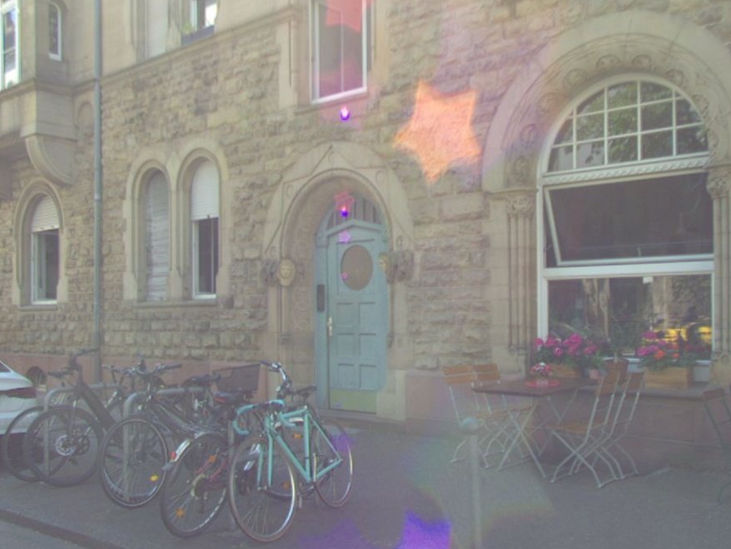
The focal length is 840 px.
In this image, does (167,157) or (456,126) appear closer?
(456,126)

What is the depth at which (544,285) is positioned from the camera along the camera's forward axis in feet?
29.1

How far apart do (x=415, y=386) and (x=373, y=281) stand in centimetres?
310

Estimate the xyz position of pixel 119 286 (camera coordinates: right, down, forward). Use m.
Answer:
(-4.03, 0.19, 13.51)

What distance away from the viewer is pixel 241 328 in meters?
11.5

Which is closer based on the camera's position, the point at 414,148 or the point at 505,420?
the point at 505,420

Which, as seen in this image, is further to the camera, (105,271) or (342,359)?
(105,271)

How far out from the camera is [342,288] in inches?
432

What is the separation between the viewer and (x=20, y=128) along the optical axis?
14.4 metres

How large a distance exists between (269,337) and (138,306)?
3.13m

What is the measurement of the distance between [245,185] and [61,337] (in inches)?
212

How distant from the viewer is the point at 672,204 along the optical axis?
13.7m

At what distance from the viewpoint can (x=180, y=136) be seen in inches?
493

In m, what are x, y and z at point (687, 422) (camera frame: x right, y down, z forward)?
(2.84, 1.27, 7.46)

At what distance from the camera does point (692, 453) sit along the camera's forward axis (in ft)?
24.3

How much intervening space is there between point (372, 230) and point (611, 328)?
310 cm

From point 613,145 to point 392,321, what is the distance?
308 centimetres

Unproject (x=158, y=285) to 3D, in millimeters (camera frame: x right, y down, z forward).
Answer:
(-3295, 175, 13173)

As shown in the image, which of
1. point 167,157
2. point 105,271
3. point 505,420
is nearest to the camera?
point 505,420

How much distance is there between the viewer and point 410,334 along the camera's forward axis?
31.4ft

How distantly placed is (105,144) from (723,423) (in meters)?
10.5

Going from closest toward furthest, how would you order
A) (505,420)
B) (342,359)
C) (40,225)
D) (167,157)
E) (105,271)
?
(505,420), (342,359), (167,157), (105,271), (40,225)

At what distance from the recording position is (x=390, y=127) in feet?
32.3
